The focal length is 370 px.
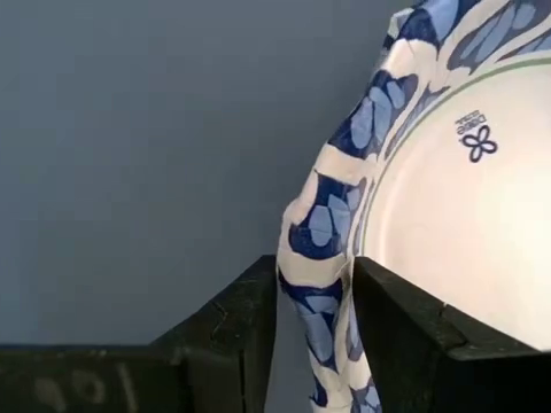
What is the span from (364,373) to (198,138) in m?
0.103

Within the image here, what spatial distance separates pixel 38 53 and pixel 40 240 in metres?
0.072

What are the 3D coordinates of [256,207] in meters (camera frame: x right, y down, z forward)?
(-0.008, 0.000, 0.147)

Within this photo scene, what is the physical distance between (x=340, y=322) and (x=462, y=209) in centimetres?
7.4

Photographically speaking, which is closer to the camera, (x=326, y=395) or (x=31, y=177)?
(x=326, y=395)

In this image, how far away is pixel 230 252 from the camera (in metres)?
0.150

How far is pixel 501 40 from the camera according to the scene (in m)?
0.117

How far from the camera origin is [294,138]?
0.143 m

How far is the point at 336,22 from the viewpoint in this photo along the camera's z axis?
13.6 centimetres

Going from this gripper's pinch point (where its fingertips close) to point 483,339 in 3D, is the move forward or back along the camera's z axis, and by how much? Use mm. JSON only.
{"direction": "back", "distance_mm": 50}

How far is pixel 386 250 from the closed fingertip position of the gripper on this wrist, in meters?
0.047

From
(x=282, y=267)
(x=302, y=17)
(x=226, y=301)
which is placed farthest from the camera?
(x=302, y=17)

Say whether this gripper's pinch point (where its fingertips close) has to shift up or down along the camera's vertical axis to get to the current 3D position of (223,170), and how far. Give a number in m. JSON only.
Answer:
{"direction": "up", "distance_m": 0.033}

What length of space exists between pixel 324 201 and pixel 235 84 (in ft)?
0.222

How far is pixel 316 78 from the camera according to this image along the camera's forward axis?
0.139 m

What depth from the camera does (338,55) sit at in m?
0.138

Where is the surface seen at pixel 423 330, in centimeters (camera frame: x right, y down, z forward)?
(2.5, 2.1, 6.2)

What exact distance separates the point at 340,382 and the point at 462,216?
8.1 cm

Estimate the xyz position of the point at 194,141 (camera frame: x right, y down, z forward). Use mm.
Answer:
(-31, -25, 142)

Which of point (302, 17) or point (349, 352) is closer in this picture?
point (349, 352)

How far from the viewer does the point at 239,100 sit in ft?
0.460

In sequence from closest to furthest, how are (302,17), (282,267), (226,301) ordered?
1. (226,301)
2. (282,267)
3. (302,17)

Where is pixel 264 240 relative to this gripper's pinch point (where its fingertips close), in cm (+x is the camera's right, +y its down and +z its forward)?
(-1.6, -0.5, 4.0)

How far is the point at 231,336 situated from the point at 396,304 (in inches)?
1.33

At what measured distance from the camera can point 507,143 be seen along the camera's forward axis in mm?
140

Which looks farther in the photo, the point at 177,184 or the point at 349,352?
the point at 177,184

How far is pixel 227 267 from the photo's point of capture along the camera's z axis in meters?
0.151
